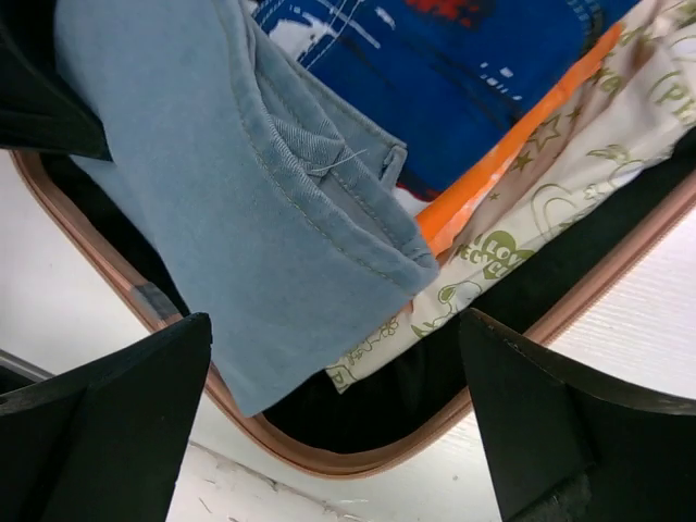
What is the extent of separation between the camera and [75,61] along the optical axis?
0.23 metres

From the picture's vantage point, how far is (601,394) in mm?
74

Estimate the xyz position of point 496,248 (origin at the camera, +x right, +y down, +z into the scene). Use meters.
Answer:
(0.084, -0.009, 0.246)

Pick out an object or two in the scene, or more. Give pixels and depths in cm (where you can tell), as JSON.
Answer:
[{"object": "cream printed cloth", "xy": [544, 208], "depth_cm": 23.0}, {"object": "blue garment", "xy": [218, 196]}]

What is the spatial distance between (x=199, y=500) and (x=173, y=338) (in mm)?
387

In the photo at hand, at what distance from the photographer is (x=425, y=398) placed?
0.27m

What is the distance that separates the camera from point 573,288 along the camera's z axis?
226 mm

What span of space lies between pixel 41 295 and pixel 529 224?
496 mm

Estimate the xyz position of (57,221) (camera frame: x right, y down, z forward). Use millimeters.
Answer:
(-209, -30, 303)

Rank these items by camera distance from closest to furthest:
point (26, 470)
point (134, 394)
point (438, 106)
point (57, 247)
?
point (26, 470)
point (134, 394)
point (438, 106)
point (57, 247)

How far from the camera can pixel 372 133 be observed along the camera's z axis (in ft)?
0.67

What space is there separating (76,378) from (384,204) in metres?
0.13

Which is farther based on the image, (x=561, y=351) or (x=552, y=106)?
(x=561, y=351)

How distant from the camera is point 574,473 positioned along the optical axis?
0.240 feet

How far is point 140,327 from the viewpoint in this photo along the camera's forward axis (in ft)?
1.42

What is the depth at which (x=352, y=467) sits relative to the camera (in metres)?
0.26

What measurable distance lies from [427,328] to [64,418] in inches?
8.84
